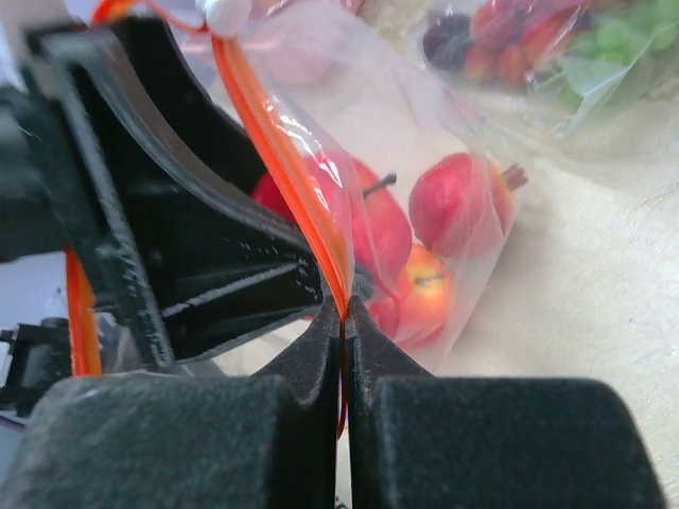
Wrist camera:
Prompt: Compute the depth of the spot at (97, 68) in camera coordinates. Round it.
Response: 10 centimeters

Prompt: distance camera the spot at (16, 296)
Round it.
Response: 61 centimeters

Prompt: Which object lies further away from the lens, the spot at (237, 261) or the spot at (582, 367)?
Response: the spot at (582, 367)

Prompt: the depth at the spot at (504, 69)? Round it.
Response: 34 centimeters

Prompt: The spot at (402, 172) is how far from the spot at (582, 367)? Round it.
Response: 23 centimeters

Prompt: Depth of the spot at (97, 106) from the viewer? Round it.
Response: 10 centimeters

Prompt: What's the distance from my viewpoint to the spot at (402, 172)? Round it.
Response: 40 centimeters

